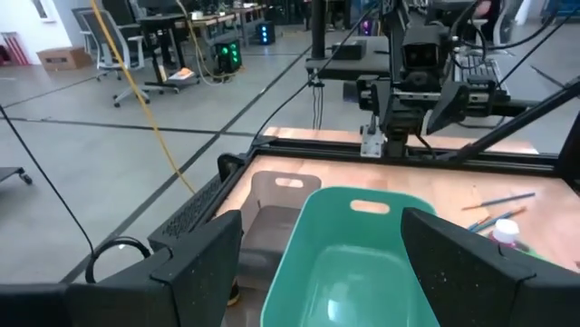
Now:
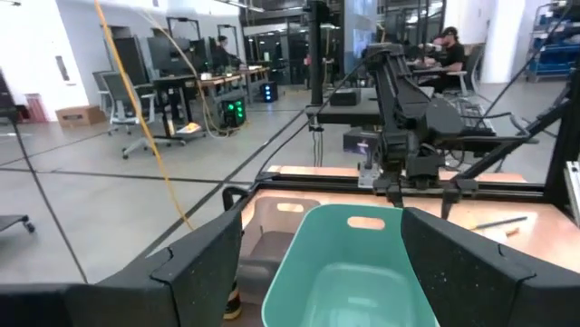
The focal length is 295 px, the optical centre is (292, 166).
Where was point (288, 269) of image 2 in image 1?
[289, 262]
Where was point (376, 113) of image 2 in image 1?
[384, 70]
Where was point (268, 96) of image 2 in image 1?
[265, 38]
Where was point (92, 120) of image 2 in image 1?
[78, 63]
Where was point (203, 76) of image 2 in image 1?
[194, 15]
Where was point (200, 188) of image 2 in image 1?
[196, 139]
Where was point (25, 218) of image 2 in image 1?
[21, 170]
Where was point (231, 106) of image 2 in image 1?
[225, 50]
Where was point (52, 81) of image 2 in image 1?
[28, 18]
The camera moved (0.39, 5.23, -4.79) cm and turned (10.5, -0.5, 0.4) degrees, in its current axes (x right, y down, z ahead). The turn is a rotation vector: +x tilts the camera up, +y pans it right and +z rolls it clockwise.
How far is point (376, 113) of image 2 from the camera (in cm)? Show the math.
In image 1: (384, 70)
Lens distortion: small
Corrected for the turn = (384, 70) rotated by (-10.5, 0.5, -0.4) degrees = (383, 126)
Disparity in y = 126 - 113 = 13 px
Pixels from centre = 126 - 166 = -40 px
Depth = (focal length * move down - pixels from centre * move ahead) / disparity = (295 * 5.23 - (-40) * (-4.79)) / 13 = (1542.85 - 191.6) / 13 = 1351.25 / 13 = 103.9 cm
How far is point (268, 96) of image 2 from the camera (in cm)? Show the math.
In image 1: (265, 38)
Lens distortion: small
Corrected for the turn = (265, 38) rotated by (-10.5, 0.5, -0.4) degrees = (268, 98)
Disparity in y = 98 - 96 = 2 px, too small to triangulate
Estimated depth ≈ 623.8 cm
